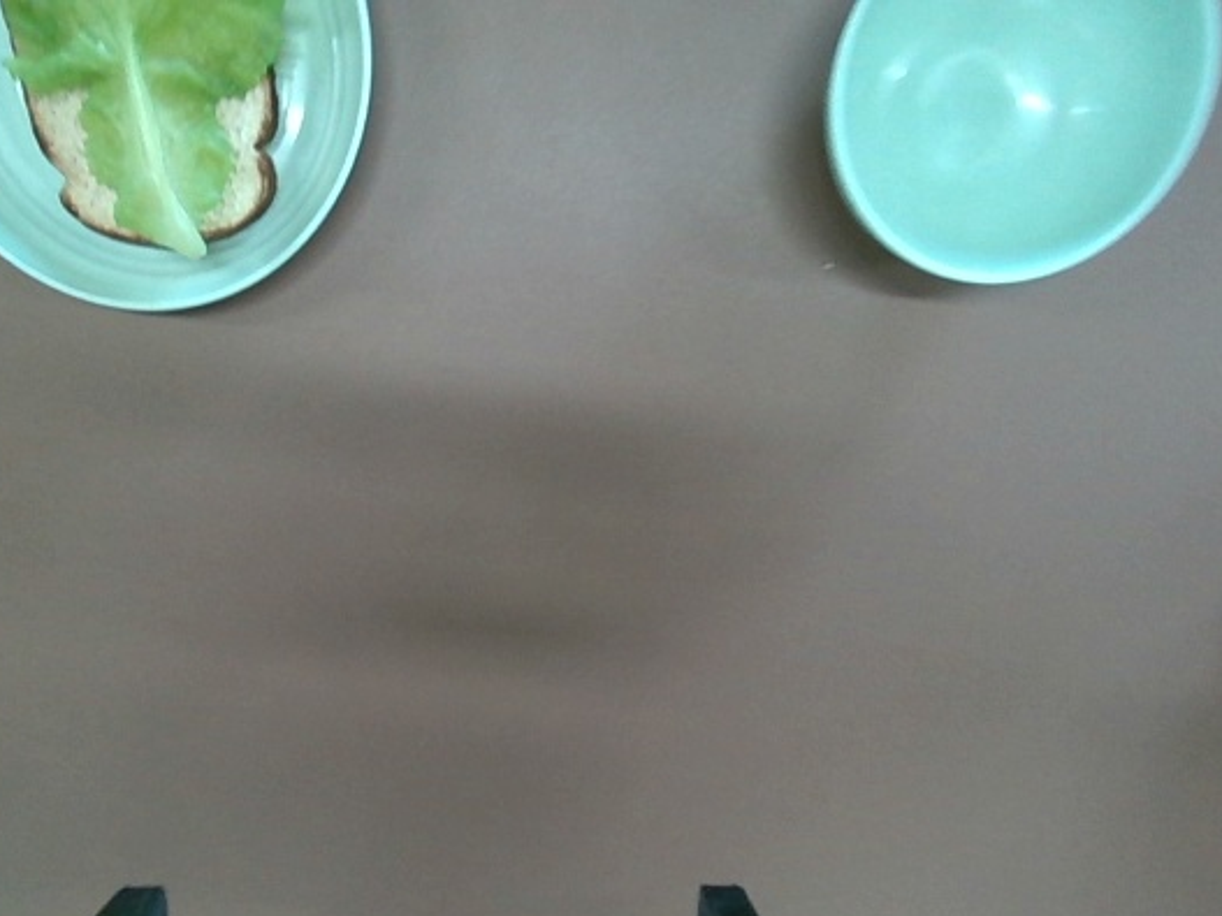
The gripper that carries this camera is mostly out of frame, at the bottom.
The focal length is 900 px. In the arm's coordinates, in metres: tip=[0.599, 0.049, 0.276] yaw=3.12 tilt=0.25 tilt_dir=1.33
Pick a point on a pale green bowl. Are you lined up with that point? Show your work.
Pale green bowl: at (1007, 133)
Going straight down, the gripper lands at: (501, 502)
Offset right in the picture ≈ 0.205 m
Offset up in the picture ≈ 0.155 m
Picture right, in the arm's axes = (cos(yaw), sin(yaw)) = (cos(3.12), sin(3.12)) = (-1.000, 0.022)
Picture up, in the arm's axes = (-sin(yaw), cos(yaw)) = (-0.022, -1.000)
Move = offset right · picture right + offset up · picture up = 0.205 · (-1.000, 0.022) + 0.155 · (-0.022, -1.000) = (-0.208, -0.150) m
Target = tip + move = (0.599, 0.049) + (-0.208, -0.150) = (0.391, -0.101) m
Distance to move = √((-0.208)² + (-0.150)²) = 0.256 m
Lined up (within 0.02 m)? 0.256 ≥ 0.02, so no
